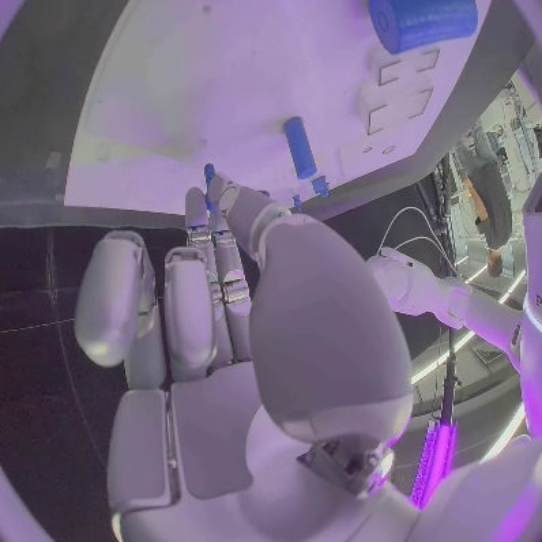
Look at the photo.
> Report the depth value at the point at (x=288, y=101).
Its depth is about 0.12 m.
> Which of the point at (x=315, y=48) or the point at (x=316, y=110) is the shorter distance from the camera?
I'd say the point at (x=315, y=48).
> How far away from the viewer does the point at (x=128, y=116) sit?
The depth is 0.08 m.
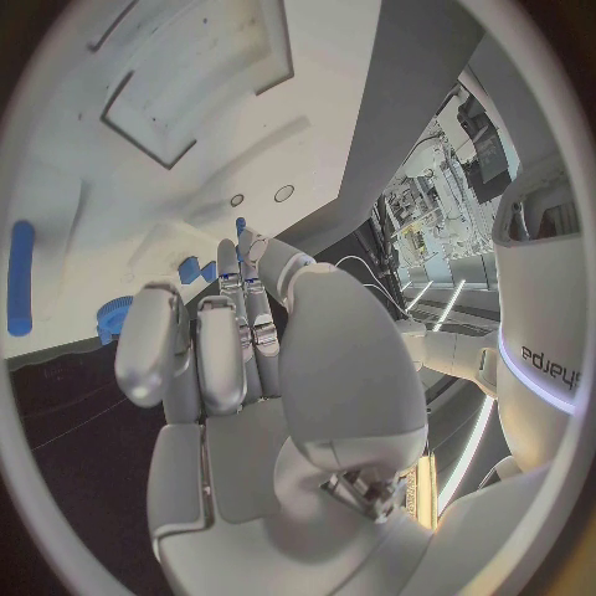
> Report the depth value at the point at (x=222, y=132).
Its depth is about 0.07 m.
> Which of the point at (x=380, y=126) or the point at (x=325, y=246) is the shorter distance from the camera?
I'd say the point at (x=380, y=126).
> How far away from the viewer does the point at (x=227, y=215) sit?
The depth is 0.14 m.
